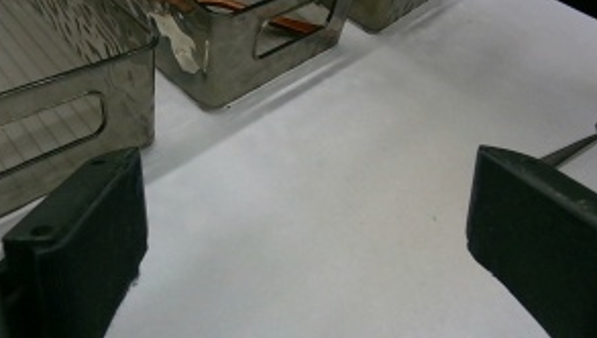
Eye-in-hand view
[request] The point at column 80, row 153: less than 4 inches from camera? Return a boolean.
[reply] False
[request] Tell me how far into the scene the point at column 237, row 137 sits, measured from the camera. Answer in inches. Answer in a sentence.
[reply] The point at column 237, row 137 lies at roughly 11.2 inches from the camera.
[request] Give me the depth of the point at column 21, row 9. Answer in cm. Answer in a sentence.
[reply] Looking through the camera, the point at column 21, row 9 is about 31.3 centimetres away.
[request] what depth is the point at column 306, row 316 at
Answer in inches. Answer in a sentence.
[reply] From the viewpoint of this photo, the point at column 306, row 316 is 8.8 inches away.
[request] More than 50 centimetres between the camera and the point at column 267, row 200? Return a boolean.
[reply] False
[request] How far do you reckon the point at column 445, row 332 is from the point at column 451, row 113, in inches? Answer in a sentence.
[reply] distance from the point at column 445, row 332 to the point at column 451, row 113 is roughly 7.0 inches
